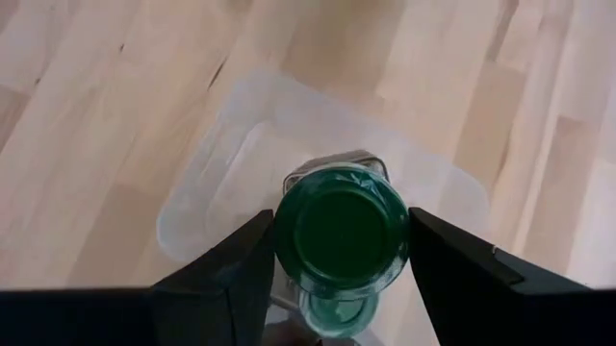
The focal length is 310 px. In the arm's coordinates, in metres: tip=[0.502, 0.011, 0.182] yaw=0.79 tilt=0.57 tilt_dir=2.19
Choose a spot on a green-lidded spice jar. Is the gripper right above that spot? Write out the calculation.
Green-lidded spice jar: pixel (341, 220)
Where the gripper would land: (338, 226)
Error right in the image: about -0.003 m
Error up in the image: about 0.001 m
Image right, in the arm's axes = (cos(yaw), sin(yaw)) = (cos(0.79), sin(0.79)) = (0.704, 0.710)
Image up, in the arm's axes = (-sin(yaw), cos(yaw)) = (-0.710, 0.704)
Move = error right * image right + error up * image up = -0.003 * (0.704, 0.710) + 0.001 * (-0.710, 0.704) = (-0.003, -0.001) m
Target = tip + move = (0.502, 0.011) + (-0.003, -0.001) = (0.499, 0.010) m
Length of the move = sqrt((-0.003)^2 + (-0.001)^2) = 0.003 m
Lined up (within 0.02 m)? 0.003 < 0.02, so yes
